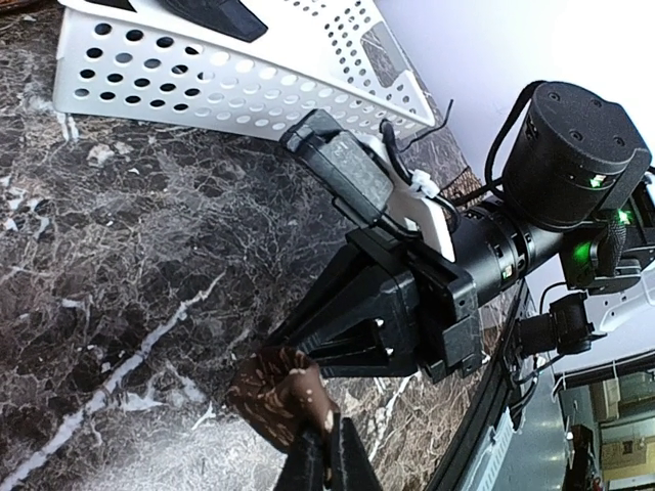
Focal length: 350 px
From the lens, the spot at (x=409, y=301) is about 16.5 cm away.
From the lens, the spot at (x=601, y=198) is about 13.3 cm away.
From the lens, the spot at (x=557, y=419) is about 61.1 cm away.
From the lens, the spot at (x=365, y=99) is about 21.3 cm away.
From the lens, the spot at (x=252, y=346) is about 19.3 cm away.
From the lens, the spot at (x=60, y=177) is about 14.3 cm away.
